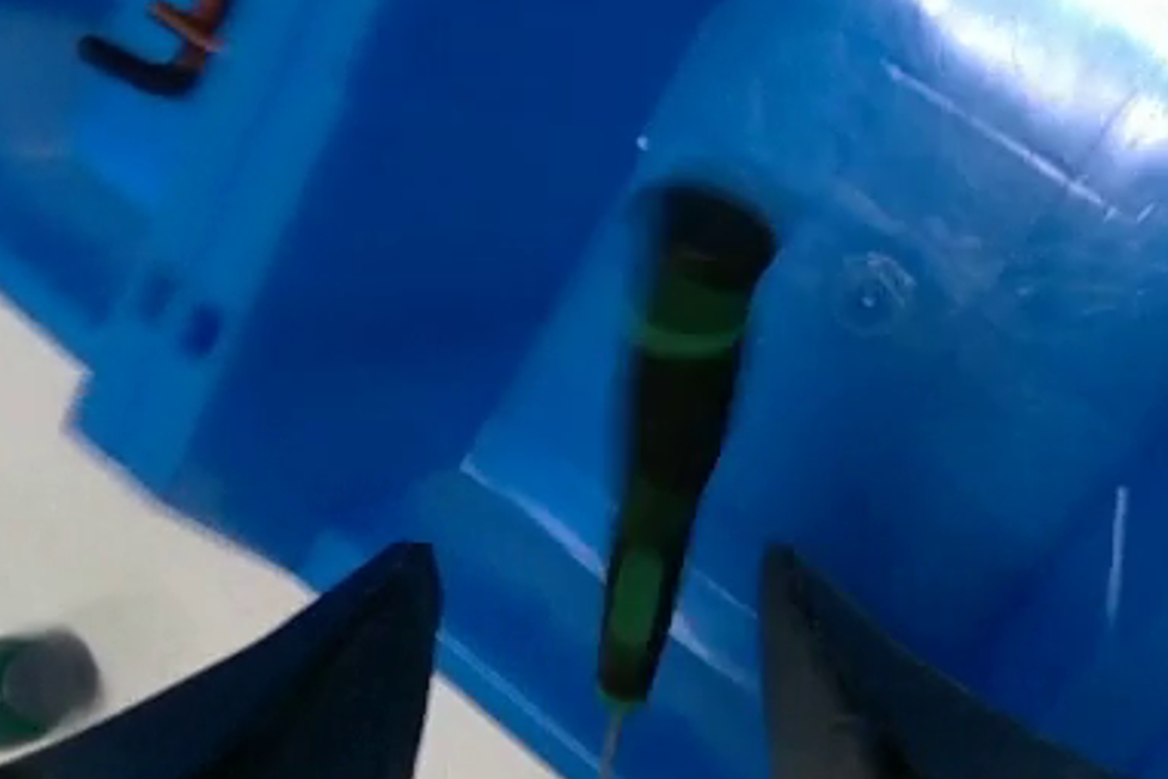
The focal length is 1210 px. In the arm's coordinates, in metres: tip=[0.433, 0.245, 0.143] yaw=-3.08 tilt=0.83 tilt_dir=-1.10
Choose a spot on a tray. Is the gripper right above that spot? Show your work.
Tray: at (1138, 299)
Where the gripper would land: (843, 441)
Error right in the picture ~ 0.058 m
Error up in the picture ~ 0.032 m
Picture right, in the arm's axes = (cos(yaw), sin(yaw)) = (cos(-3.08), sin(-3.08)) = (-0.998, -0.062)
Picture up, in the arm's axes = (-sin(yaw), cos(yaw)) = (0.062, -0.998)
Move = error right * picture right + error up * picture up = 0.058 * (-0.998, -0.062) + 0.032 * (0.062, -0.998) = (-0.056, -0.036) m
New position = tip + move = (0.433, 0.245) + (-0.056, -0.036) = (0.377, 0.209) m
Distance to move = sqrt((-0.056)**2 + (-0.036)**2) = 0.067 m
Lined up (within 0.02 m)? 0.067 >= 0.02, so no
